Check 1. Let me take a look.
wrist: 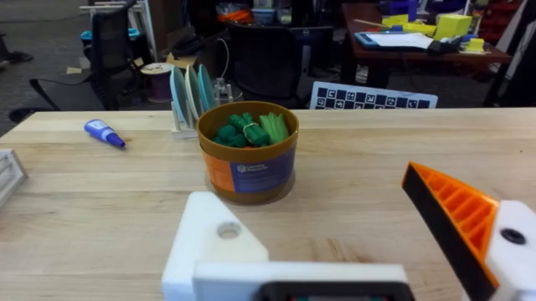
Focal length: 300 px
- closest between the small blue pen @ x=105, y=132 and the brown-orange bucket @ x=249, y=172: The brown-orange bucket.
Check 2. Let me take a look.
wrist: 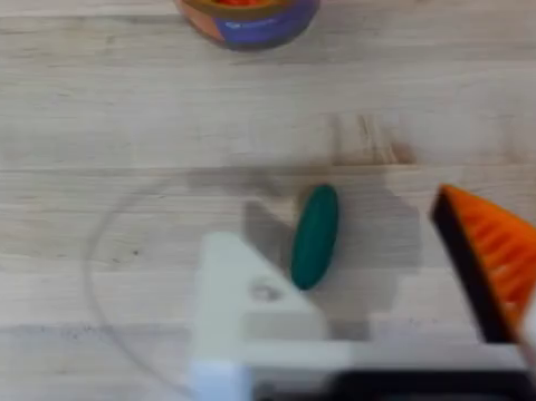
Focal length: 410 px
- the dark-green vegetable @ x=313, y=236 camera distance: 0.3 m.
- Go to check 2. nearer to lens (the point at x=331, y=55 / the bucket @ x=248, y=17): The bucket @ x=248, y=17.
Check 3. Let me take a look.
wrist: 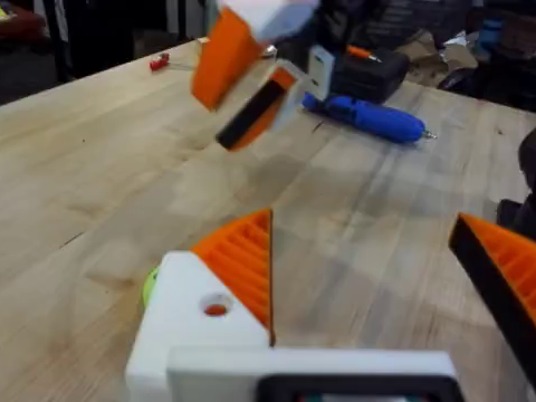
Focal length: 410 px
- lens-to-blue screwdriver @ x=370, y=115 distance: 0.6 m.
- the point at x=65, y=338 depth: 0.3 m.
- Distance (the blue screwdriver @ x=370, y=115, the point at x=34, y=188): 0.5 m.
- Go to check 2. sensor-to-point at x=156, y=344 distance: 0.4 m.
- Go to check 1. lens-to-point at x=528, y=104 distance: 2.2 m.
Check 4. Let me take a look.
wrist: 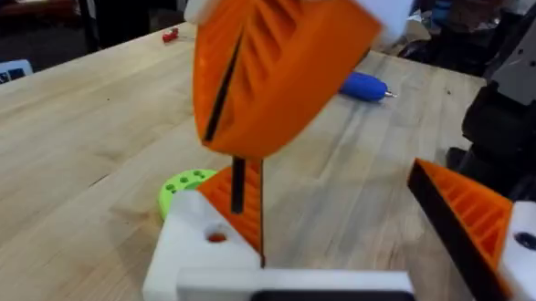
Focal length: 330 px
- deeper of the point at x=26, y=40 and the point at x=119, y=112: The point at x=26, y=40.
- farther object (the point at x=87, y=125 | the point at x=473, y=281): The point at x=87, y=125.
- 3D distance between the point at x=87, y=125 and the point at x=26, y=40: 3.1 m.
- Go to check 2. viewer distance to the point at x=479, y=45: 0.4 m.
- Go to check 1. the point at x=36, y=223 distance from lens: 0.4 m.
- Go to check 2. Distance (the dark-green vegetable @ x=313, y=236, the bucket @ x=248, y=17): 0.2 m.
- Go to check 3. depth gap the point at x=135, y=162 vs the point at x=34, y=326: 0.2 m.
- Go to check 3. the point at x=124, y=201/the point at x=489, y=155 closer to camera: The point at x=124, y=201.
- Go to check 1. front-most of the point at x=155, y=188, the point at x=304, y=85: The point at x=155, y=188.
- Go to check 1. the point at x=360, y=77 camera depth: 2.4 m.
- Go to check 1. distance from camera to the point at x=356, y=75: 2.4 m.
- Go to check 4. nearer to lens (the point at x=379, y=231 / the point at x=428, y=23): The point at x=379, y=231.
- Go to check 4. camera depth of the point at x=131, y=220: 0.4 m.
